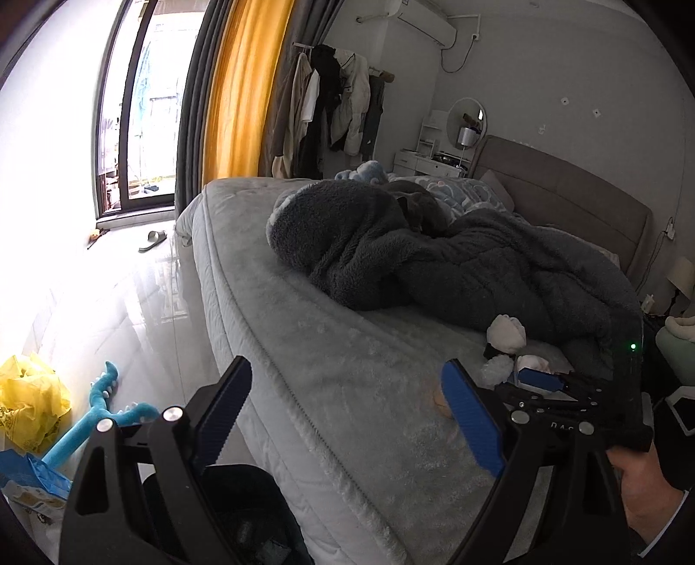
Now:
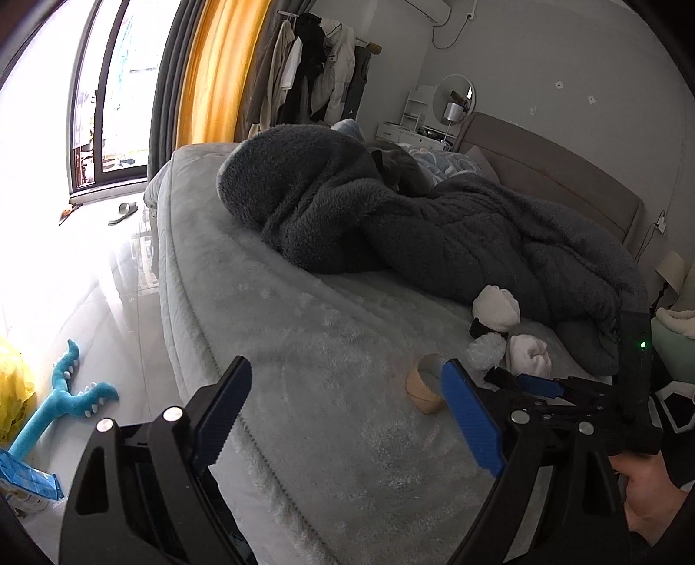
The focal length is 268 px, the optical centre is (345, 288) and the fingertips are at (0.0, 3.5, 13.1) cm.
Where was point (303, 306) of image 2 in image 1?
[352, 339]
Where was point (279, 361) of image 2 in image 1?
[339, 382]
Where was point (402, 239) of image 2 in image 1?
[427, 281]
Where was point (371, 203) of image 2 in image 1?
[403, 254]
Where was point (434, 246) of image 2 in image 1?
[454, 285]
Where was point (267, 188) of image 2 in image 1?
[315, 239]
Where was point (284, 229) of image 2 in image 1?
[331, 274]
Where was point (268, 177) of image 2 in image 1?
[316, 230]
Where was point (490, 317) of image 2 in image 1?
[501, 341]
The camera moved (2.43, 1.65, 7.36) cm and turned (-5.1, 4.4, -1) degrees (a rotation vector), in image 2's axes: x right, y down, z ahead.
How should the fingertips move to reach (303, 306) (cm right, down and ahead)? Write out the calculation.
Match in image 1: (352, 339)
Lens distortion: small
With the camera's turn undone = (352, 339) rotated by (5.1, -4.4, 1) degrees = (331, 315)
Shift in x = 331 - 303 = 28 px
Pixels from centre = 331 - 345 = -14 px
Depth = (focal length * move right - pixels from centre * move ahead) / shift = (268 * 2.43 - (-14) * 7.36) / 28 = (651.24 - (-103.04)) / 28 = 754.28 / 28 = 26.9 cm
Right of the camera = (x - centre x) * depth / focal length = (303 - 345) * 26.9 / 268 = -4.2 cm
Down from the camera = (y - centre y) * depth / focal length = (306 - 288) * 26.9 / 268 = 1.8 cm
Offset = (right, down, depth) - fingertips = (-4.2, 1.8, 26.9) - (0.0, 3.5, 13.1) = (-4.2, -1.7, 13.8) cm
Would the fingertips close on that exact spot? no
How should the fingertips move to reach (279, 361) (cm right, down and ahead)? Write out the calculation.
Match in image 1: (339, 382)
Lens distortion: too large to triangulate
Estimated depth ≈ 20.7 cm
Right of the camera ≈ -5.4 cm
Down from the camera ≈ 6.0 cm
Offset = (right, down, depth) - fingertips = (-5.4, 6.0, 20.7) - (0.0, 3.5, 13.1) = (-5.4, 2.5, 7.6) cm
Would the fingertips close on that exact spot? no
